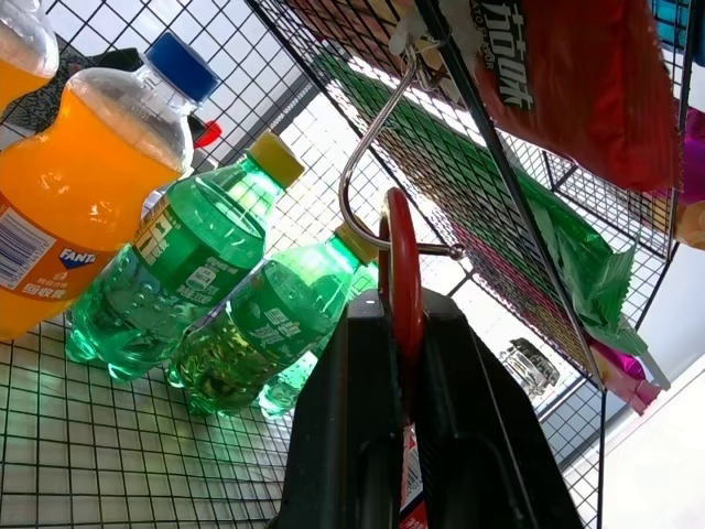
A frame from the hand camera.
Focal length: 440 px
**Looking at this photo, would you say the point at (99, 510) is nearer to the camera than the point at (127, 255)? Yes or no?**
Yes

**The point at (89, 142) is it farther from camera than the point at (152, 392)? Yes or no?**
No

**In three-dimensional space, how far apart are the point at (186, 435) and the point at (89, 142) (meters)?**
0.170 m

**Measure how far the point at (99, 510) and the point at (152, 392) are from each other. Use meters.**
0.084 m

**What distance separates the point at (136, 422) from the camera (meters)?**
0.233 m

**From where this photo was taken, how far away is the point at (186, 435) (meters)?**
0.255 m

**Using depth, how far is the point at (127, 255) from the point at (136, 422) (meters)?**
0.092 m

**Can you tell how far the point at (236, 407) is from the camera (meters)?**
0.283 m

